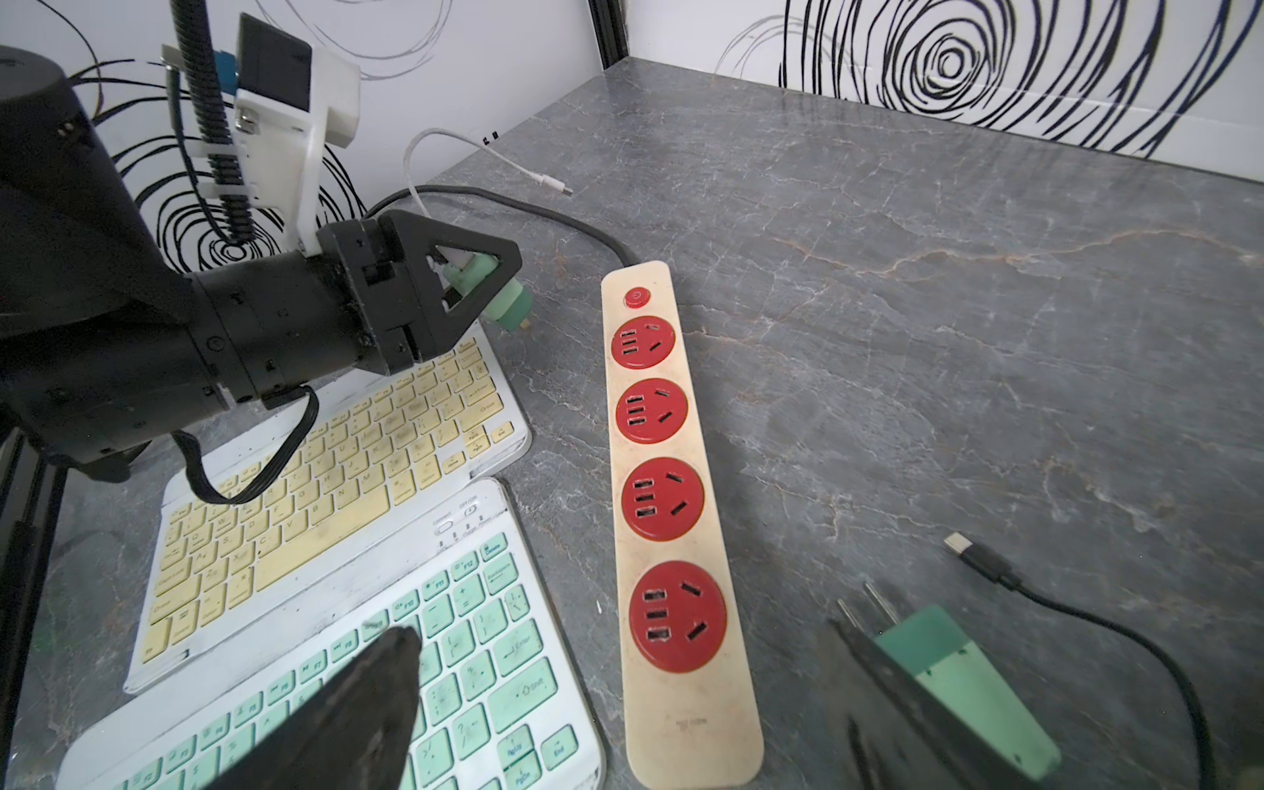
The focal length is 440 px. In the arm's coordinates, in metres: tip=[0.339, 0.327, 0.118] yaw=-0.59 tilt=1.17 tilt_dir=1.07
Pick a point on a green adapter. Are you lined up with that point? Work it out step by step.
Green adapter: pixel (503, 306)
Going straight down, the gripper lands at: (664, 702)
Error right in the picture ~ -0.088 m
Error up in the picture ~ 0.194 m
Picture right, in the arm's axes = (cos(yaw), sin(yaw)) = (cos(-0.59), sin(-0.59)) = (0.831, -0.556)
Picture up, in the arm's axes = (-sin(yaw), cos(yaw)) = (0.556, 0.831)
Move = error right * picture right + error up * picture up = -0.088 * (0.831, -0.556) + 0.194 * (0.556, 0.831) = (0.035, 0.210) m
New position = tip + move = (0.339, 0.327) + (0.035, 0.210) = (0.374, 0.537) m
Distance to move = sqrt(0.035**2 + 0.210**2) = 0.213 m
Lined up (within 0.02 m)? 0.213 >= 0.02, so no
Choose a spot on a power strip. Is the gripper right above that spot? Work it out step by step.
Power strip: pixel (657, 436)
Going straight down, the gripper lands at: (664, 702)
Error right in the picture ~ 0.003 m
Error up in the picture ~ 0.100 m
Picture right, in the arm's axes = (cos(yaw), sin(yaw)) = (cos(-0.59), sin(-0.59)) = (0.831, -0.556)
Picture up, in the arm's axes = (-sin(yaw), cos(yaw)) = (0.556, 0.831)
Move = error right * picture right + error up * picture up = 0.003 * (0.831, -0.556) + 0.100 * (0.556, 0.831) = (0.058, 0.081) m
New position = tip + move = (0.339, 0.327) + (0.058, 0.081) = (0.397, 0.408) m
Distance to move = sqrt(0.058**2 + 0.081**2) = 0.100 m
Lined up (within 0.02 m)? 0.100 >= 0.02, so no
